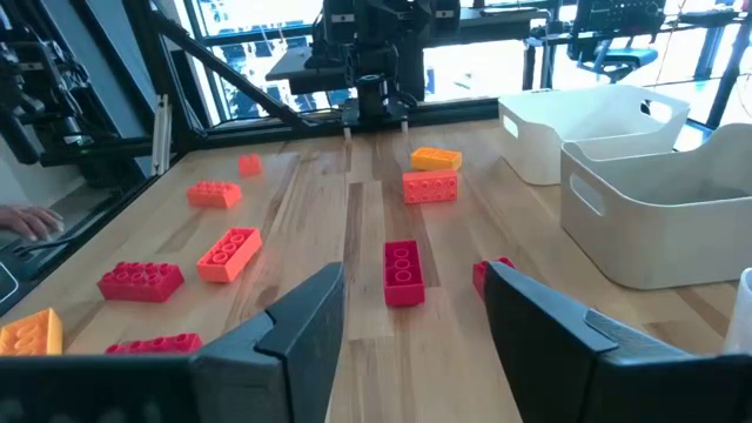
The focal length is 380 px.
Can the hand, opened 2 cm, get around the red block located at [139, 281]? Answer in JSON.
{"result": false}
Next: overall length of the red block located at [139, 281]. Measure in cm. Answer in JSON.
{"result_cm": 7.2}
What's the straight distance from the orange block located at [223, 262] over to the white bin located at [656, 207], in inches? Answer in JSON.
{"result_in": 13.8}
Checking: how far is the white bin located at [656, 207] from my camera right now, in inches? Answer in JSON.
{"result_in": 10.1}
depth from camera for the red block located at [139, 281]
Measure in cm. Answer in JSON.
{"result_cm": 34.2}
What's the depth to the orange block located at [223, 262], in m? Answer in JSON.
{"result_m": 0.352}
